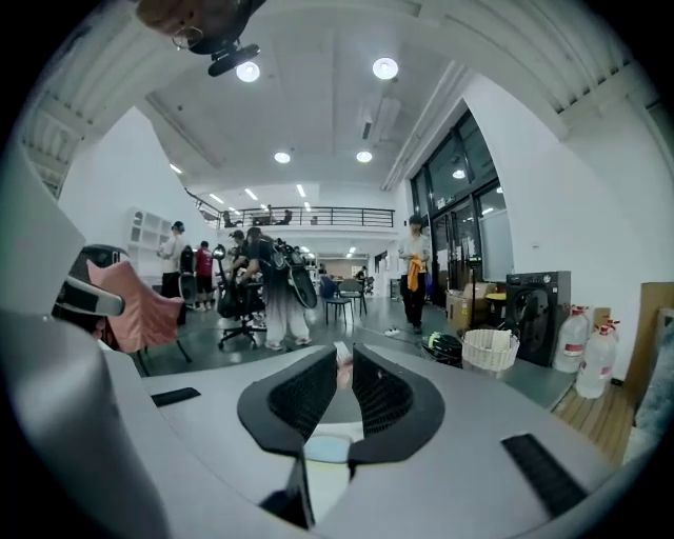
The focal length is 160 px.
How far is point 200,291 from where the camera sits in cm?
310.3

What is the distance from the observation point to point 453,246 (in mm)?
3291

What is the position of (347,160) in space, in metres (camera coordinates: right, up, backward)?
(0.078, 4.242, -5.523)

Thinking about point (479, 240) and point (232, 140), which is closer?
point (479, 240)

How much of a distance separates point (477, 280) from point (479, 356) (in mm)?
2710

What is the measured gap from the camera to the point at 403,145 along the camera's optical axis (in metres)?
4.228

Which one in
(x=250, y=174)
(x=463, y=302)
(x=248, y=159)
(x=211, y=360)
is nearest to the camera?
(x=211, y=360)

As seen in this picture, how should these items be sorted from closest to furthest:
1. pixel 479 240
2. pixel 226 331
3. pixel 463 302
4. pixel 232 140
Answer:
pixel 226 331, pixel 463 302, pixel 479 240, pixel 232 140

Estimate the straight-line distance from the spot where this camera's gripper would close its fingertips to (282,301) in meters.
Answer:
1.644

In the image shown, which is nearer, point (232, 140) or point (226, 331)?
point (226, 331)

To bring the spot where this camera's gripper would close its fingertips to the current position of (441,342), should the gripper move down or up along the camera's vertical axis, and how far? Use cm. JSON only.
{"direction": "down", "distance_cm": 62.7}

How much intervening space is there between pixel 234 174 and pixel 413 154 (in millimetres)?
7287

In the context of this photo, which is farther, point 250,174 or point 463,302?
point 250,174

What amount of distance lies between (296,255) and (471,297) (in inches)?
98.94

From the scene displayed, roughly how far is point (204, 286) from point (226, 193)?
5.614 m

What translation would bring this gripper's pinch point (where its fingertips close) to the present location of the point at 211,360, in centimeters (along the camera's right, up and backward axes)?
(-125.6, -81.5, -100.5)

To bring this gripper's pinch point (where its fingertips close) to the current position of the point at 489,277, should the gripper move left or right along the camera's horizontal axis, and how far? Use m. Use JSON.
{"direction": "right", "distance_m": 2.703}

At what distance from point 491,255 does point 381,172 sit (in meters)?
5.338

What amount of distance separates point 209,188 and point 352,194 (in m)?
7.238

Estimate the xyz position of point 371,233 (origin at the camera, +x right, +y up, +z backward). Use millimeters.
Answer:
(1013, 1374, -6002)

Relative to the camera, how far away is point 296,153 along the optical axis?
5.136 meters

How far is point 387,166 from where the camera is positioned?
556.9 centimetres

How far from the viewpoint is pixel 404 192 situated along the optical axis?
17.089ft

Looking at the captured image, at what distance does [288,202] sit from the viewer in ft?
23.337

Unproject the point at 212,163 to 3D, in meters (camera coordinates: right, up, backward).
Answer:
(-5.614, 4.451, -4.816)

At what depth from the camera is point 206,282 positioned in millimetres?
3284

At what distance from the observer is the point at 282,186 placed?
643.5 centimetres
